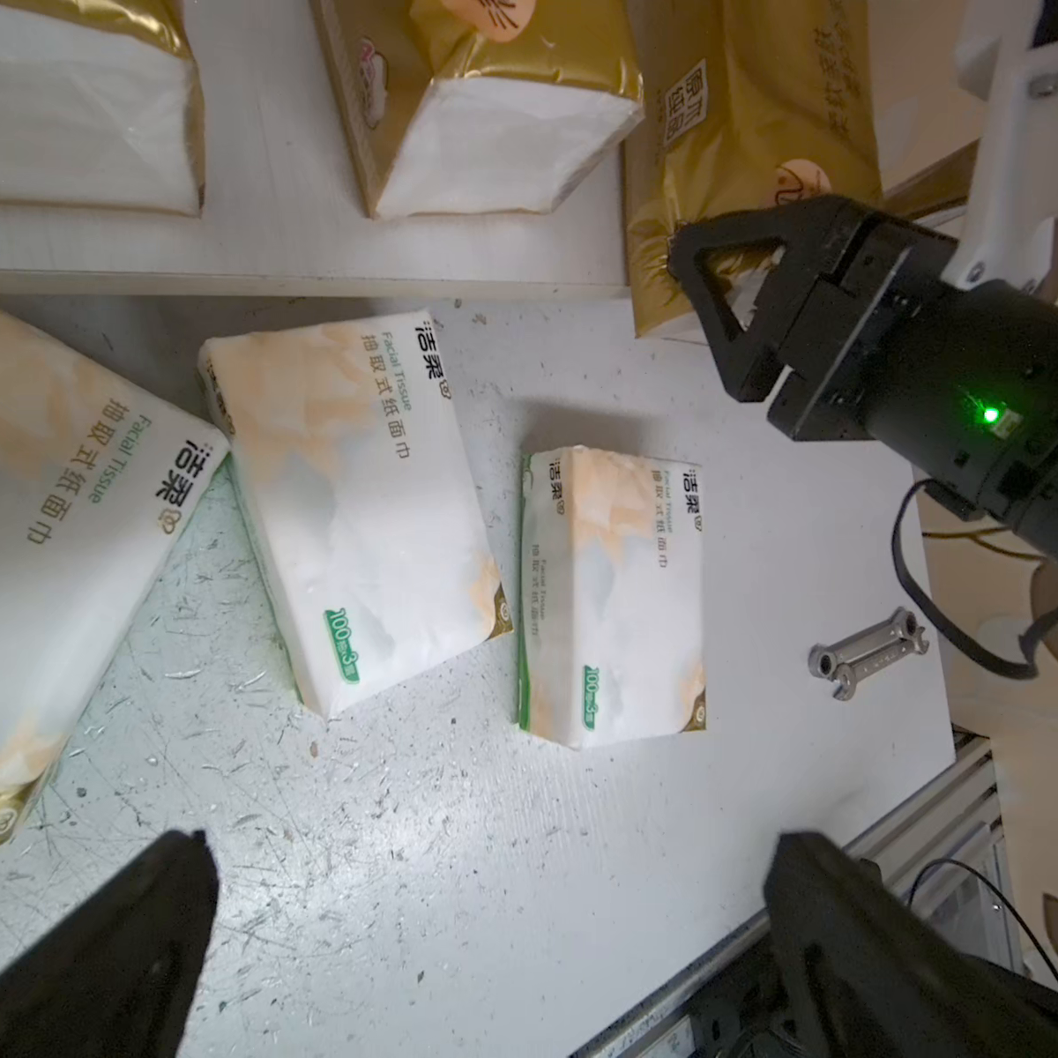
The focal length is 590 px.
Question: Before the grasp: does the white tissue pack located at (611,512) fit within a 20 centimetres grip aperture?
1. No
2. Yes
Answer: 2.

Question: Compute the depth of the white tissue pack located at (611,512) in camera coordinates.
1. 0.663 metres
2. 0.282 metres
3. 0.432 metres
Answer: 2.

